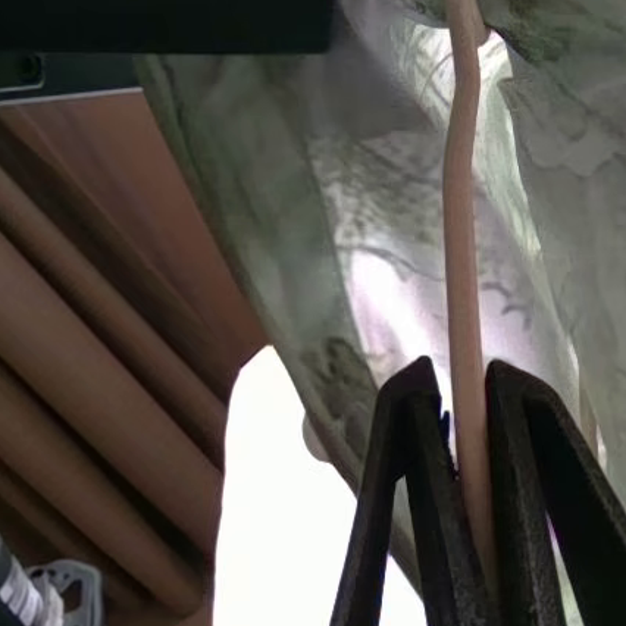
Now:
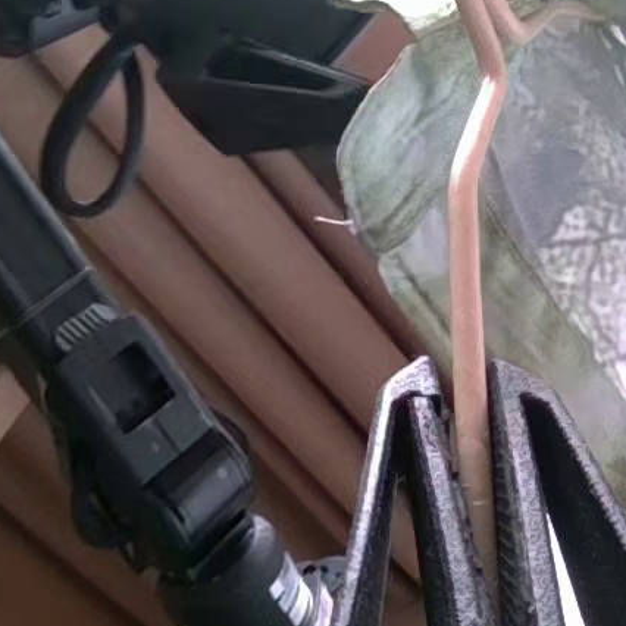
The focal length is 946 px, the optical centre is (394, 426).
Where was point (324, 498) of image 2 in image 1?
[47, 511]
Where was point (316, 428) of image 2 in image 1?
[36, 440]
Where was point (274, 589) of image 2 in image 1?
[2, 594]
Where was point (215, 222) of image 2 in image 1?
out of view
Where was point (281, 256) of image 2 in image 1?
out of view
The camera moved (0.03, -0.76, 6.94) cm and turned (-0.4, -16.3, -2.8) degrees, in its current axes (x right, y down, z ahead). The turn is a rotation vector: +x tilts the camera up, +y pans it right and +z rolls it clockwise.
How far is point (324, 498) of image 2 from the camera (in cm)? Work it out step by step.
In image 1: (47, 511)
Lens distortion: small
Corrected for the turn = (47, 511) rotated by (0.4, 16.3, 2.8) degrees = (327, 490)
Shift in y = 490 - 498 = -8 px, too small to triangulate
Depth ≈ 160.5 cm
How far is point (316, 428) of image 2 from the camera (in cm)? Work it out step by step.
In image 1: (36, 440)
Lens distortion: small
Corrected for the turn = (36, 440) rotated by (0.4, 16.3, 2.8) degrees = (321, 423)
Shift in x = 321 - 316 = 5 px, too small to triangulate
Depth ≈ 154.8 cm
